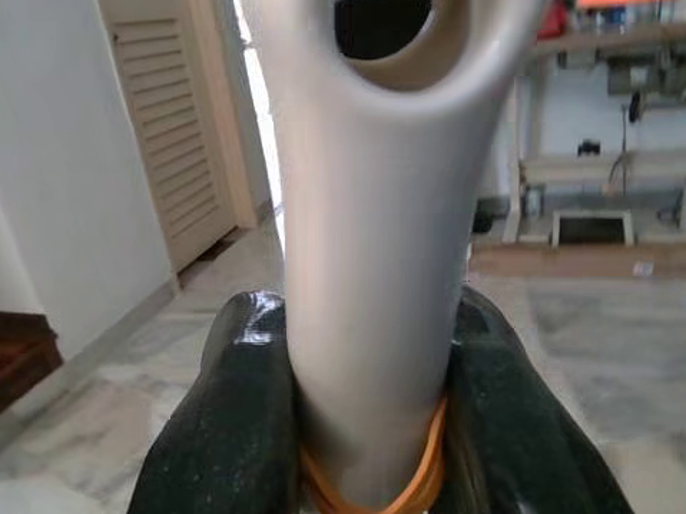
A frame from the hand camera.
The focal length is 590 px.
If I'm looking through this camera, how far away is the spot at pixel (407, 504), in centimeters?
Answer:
It's about 7.3 cm away.
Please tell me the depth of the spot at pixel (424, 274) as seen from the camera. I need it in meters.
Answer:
The spot at pixel (424, 274) sits about 0.061 m away.
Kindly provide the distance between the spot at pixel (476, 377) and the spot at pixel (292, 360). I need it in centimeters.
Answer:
Close to 2.2 cm.
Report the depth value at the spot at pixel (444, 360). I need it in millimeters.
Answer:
It's roughly 69 mm from the lens.
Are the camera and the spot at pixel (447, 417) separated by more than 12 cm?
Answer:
No
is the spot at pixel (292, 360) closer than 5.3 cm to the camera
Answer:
No
